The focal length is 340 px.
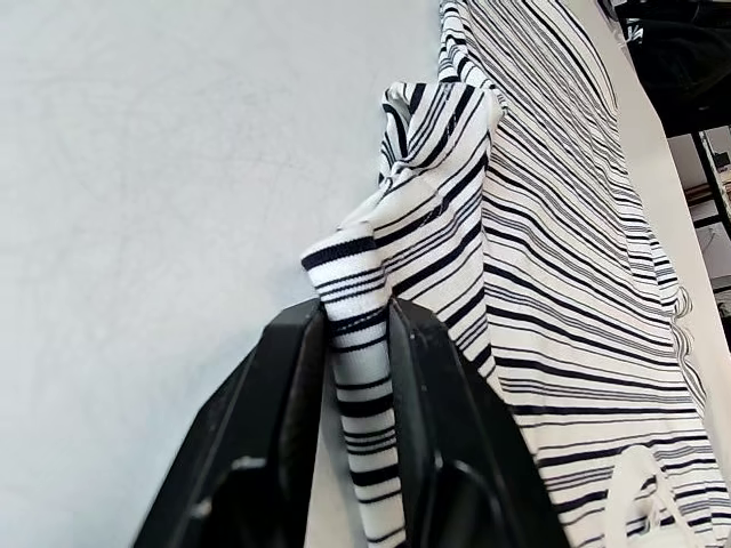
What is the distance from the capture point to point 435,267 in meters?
0.123

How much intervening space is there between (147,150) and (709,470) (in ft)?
1.331

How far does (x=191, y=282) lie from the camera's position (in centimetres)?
8.4

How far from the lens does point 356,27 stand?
13.8 cm

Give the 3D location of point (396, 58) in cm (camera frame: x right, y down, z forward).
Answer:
(1.2, -10.0, 14.7)

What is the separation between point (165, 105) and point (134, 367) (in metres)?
0.066

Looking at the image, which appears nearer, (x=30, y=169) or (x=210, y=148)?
(x=30, y=169)

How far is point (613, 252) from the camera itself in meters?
0.253

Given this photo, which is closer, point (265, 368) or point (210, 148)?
point (265, 368)

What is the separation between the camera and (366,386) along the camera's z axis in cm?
9.4

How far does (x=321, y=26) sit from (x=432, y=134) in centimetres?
5.6

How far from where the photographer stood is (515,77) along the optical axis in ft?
0.682

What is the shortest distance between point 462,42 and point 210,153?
0.504ft

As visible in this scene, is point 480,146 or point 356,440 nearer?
point 356,440

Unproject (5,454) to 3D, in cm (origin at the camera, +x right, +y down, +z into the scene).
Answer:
(-6.5, 2.9, 6.0)

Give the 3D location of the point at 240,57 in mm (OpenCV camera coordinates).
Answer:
(-39, -71, 105)

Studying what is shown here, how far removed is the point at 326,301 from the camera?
9.3cm

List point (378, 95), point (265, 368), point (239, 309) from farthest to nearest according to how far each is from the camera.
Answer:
point (378, 95) > point (239, 309) > point (265, 368)

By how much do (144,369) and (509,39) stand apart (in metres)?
0.264

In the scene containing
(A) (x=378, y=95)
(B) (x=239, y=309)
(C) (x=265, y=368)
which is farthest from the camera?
(A) (x=378, y=95)

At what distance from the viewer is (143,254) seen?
0.261ft

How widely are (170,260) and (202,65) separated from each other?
58mm

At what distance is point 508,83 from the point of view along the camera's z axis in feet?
0.655
